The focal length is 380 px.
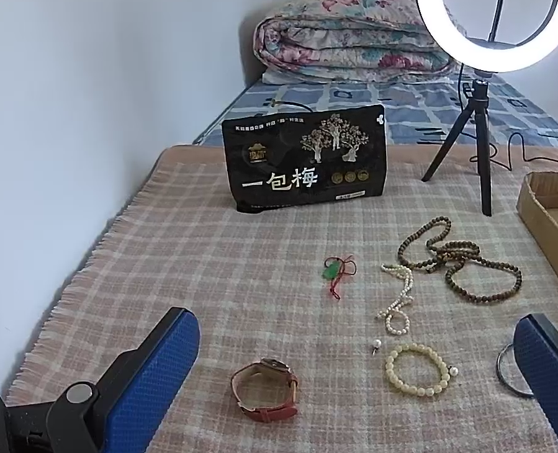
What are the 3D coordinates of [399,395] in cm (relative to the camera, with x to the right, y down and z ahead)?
(10.1, 15.3, 30.7)

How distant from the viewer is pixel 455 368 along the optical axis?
0.31 metres

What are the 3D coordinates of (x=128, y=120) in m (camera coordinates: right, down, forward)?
(-0.276, -0.183, 0.633)

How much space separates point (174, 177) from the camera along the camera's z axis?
0.70 metres

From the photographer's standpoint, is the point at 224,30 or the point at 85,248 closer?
the point at 85,248

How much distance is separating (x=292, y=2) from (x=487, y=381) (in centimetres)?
126.0

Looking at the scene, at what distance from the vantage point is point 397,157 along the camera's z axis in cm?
69.7

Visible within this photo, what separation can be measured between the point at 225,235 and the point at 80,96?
12.03 inches

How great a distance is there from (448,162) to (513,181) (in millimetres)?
132

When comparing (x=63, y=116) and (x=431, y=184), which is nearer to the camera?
(x=63, y=116)

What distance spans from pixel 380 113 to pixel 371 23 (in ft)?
2.61

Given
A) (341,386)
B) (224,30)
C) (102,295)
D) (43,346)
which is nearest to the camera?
(341,386)

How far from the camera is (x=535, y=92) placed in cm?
155.5

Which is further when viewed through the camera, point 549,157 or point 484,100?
point 549,157

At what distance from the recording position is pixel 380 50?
3.911ft

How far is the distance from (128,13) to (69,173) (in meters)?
0.31

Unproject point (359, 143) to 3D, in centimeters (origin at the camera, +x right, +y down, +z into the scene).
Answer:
(11.6, -12.3, 54.5)

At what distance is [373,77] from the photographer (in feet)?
4.08

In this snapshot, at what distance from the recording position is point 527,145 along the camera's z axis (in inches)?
28.95

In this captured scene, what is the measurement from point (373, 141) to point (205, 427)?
1.443ft

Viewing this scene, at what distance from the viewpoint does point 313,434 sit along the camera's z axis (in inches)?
11.42

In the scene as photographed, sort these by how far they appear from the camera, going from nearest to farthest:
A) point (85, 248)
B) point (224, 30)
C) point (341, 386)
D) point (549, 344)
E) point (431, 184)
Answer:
point (549, 344) < point (341, 386) < point (85, 248) < point (431, 184) < point (224, 30)

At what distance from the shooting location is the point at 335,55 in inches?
47.77
